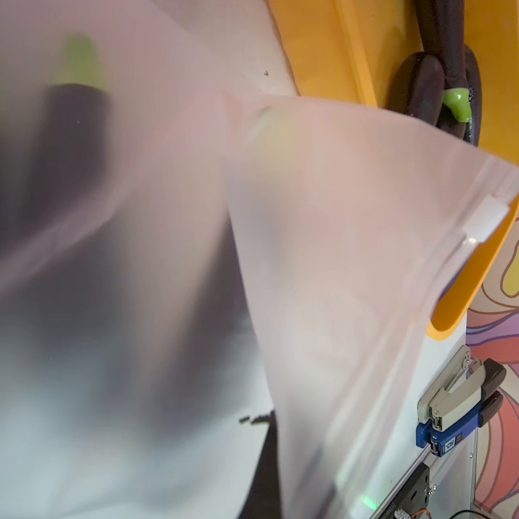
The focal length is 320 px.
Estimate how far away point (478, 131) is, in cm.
33.9
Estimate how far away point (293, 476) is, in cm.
6.5
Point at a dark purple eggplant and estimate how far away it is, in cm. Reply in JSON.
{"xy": [417, 87], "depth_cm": 27.9}
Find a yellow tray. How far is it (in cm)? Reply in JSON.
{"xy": [348, 28], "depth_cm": 16.4}
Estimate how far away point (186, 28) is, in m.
0.168
